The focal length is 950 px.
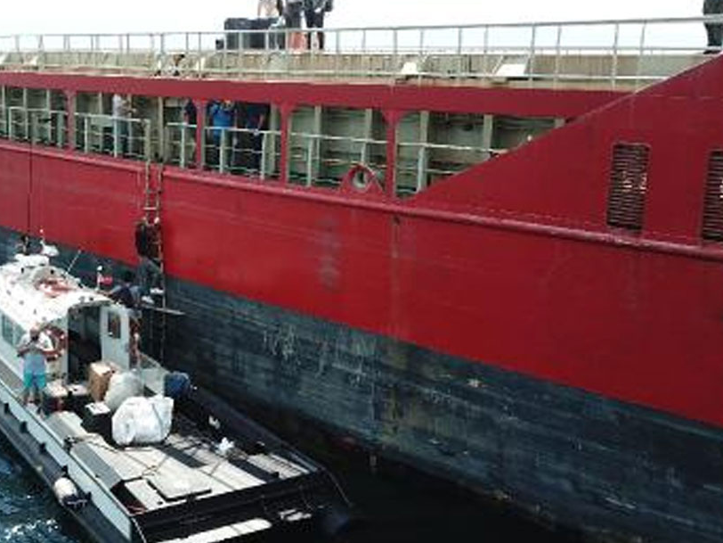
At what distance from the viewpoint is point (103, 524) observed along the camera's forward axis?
43.7ft

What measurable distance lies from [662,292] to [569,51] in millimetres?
4548

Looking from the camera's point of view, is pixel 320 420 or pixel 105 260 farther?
pixel 105 260

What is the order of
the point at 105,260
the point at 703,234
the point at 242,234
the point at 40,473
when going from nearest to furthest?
the point at 703,234 → the point at 40,473 → the point at 242,234 → the point at 105,260

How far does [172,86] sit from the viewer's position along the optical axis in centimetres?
2009

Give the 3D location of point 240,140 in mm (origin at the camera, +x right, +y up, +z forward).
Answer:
(-2513, 2727, 19649)

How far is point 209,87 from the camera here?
19072 millimetres

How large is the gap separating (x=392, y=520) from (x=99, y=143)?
13.7 m

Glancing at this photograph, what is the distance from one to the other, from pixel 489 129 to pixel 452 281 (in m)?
2.84

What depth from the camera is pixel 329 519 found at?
1389cm

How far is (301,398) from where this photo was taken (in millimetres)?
17022

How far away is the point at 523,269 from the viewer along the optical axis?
44.5 ft

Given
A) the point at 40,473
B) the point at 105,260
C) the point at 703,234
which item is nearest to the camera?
the point at 703,234

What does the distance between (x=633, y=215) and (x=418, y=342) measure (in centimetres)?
401

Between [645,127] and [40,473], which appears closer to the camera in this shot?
[645,127]

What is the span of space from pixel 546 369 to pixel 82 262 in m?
12.9

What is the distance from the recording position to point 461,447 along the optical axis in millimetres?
14732

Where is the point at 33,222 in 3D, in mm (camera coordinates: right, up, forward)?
(-8442, 1269, 23843)

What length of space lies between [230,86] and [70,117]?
6.42 m

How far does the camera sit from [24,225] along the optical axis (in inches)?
952

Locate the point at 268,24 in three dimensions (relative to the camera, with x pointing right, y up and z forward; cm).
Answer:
(-220, 582, 2237)

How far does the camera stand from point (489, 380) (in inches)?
562

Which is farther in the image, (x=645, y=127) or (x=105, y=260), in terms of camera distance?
(x=105, y=260)
